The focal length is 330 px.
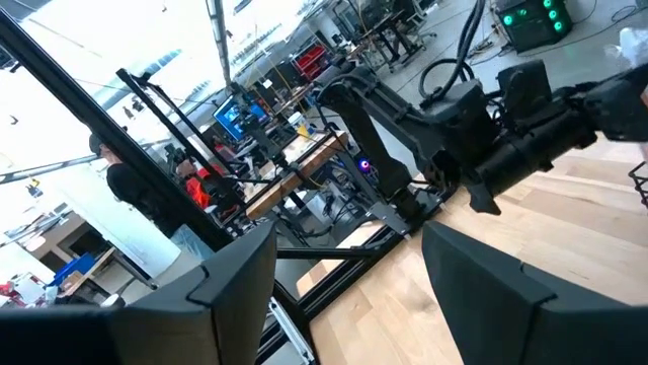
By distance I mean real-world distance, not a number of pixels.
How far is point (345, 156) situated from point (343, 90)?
1.526 m

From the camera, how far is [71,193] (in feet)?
15.214

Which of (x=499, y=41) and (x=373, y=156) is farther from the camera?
(x=499, y=41)

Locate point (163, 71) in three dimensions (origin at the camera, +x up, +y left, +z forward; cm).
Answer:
(155.5, 228.0, 469.5)

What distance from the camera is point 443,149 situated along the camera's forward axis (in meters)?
0.395

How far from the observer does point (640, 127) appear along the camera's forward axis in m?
0.270

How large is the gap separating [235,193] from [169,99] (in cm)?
106.2

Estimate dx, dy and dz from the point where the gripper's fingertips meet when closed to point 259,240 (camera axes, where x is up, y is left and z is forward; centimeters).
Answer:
(0.2, 2.7, -2.2)

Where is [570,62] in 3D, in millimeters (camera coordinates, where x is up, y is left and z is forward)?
(926, -1961, 2569)

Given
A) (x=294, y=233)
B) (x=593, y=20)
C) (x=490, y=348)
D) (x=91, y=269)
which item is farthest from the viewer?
(x=91, y=269)

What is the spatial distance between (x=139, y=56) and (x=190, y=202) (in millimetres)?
4485

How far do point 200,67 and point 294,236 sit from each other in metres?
3.910

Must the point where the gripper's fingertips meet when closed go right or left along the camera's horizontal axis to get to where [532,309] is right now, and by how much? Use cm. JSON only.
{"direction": "right", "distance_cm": 2.8}

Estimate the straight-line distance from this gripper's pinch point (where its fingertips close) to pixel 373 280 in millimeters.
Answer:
645

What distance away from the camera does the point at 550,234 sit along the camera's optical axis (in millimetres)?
514

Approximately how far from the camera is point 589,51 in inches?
98.27

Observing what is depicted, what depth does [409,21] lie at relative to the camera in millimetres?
5756

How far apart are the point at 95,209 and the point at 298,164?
13.802 ft

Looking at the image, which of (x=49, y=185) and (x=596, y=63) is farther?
(x=49, y=185)

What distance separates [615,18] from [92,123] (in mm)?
3625

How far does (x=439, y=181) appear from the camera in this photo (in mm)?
420

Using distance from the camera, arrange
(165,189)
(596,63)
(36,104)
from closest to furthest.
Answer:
(165,189) → (596,63) → (36,104)

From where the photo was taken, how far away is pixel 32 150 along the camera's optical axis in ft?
12.210

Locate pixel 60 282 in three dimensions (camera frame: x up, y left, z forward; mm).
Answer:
(-1272, 3252, 4043)

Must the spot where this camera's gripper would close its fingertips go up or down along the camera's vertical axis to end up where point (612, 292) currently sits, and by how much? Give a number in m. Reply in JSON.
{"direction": "down", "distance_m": 0.118}

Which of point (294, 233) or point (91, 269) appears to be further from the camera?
point (91, 269)

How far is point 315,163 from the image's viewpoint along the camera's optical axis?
6.540 feet
